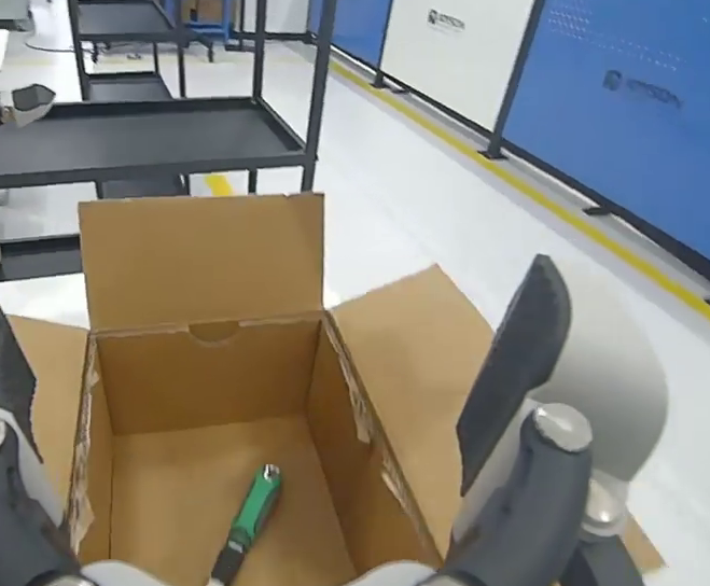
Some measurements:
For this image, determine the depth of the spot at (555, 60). About 104.3 in from the camera.
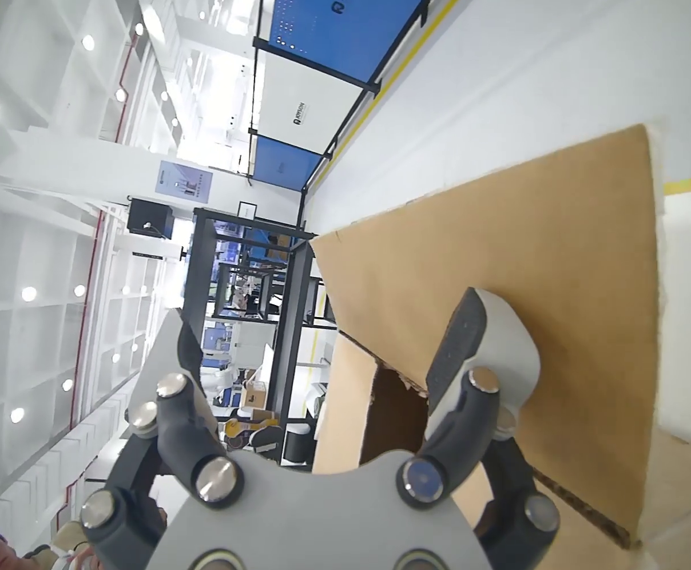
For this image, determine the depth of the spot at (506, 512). About 2.7 in from the camera.
